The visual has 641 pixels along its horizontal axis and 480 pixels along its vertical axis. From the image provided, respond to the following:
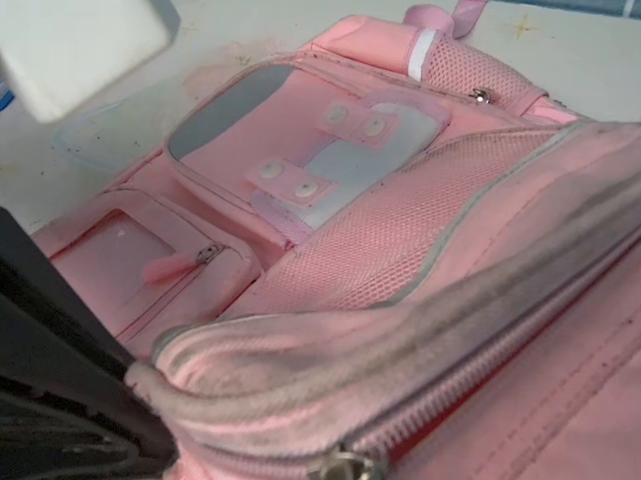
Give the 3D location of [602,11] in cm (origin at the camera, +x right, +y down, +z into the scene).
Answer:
(26.8, -20.1, 46.0)

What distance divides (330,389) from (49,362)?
5.5cm

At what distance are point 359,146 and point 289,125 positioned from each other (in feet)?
0.170

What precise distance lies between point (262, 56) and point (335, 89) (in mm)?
184

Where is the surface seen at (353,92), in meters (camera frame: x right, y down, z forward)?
(0.022, -0.087, 0.316)

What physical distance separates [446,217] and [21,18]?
14.0 cm

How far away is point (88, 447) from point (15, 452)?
1.5 centimetres

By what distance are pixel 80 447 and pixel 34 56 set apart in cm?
8.8

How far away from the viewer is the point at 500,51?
42.4 centimetres

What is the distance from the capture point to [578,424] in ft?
0.354

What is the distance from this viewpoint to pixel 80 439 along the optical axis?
0.391 feet

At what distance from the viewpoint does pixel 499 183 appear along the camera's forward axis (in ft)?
0.564

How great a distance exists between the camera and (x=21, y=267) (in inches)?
4.07

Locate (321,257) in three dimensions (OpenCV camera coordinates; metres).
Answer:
(0.002, 0.008, 0.203)

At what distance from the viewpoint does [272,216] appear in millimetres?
250

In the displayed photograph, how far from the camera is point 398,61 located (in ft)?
1.090

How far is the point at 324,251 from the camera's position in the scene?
0.672 ft

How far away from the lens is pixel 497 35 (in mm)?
437
